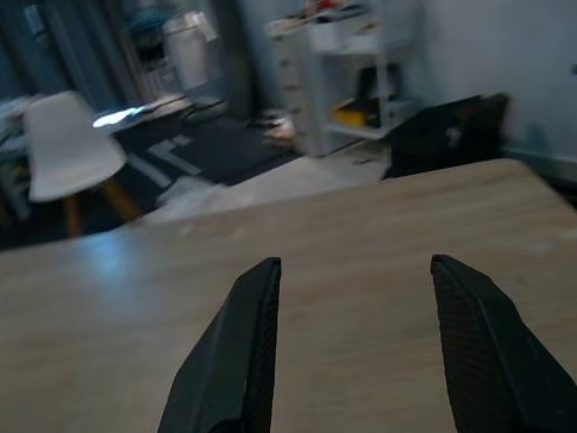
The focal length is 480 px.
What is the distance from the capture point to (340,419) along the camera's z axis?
314 millimetres

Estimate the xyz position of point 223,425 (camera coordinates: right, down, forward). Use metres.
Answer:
(-0.009, 0.028, 0.065)

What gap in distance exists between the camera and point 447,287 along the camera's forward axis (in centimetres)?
9.7

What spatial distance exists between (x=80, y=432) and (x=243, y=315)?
0.337 m

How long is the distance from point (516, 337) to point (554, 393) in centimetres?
1.0

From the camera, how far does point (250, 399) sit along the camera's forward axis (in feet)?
0.228

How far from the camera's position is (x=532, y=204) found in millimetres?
487

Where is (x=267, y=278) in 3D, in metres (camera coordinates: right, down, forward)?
(-0.004, 0.012, 0.094)

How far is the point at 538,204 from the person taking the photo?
1.590ft

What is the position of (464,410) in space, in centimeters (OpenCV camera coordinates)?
(3.1, 3.4, 8.4)

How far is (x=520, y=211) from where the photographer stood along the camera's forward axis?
48.2 centimetres

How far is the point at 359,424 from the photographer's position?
30.7 centimetres

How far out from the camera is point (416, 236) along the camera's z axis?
48.2cm

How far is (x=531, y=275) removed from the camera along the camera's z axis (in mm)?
394

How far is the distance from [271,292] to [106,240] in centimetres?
59.0

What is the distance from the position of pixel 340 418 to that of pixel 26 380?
0.277 metres
